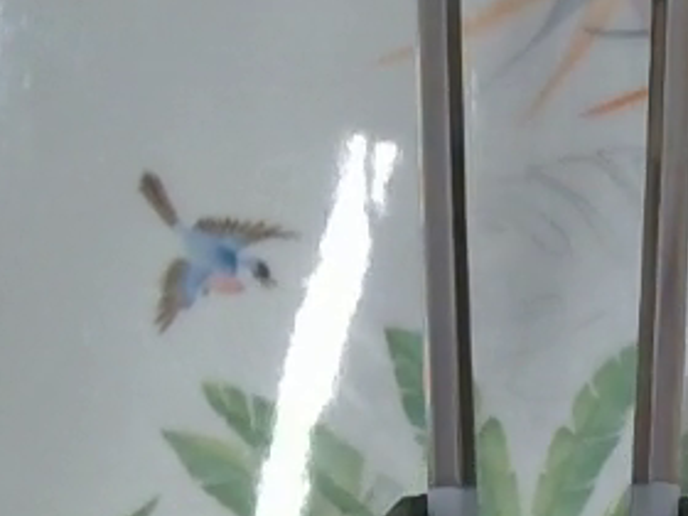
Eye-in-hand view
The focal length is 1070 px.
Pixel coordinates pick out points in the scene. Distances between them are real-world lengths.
the point at (x=47, y=443) → the point at (x=3, y=286) length: 3.4cm
depth reading for the point at (x=173, y=192): 22.5cm
the point at (x=239, y=126)–the point at (x=404, y=141) distance: 3.2cm
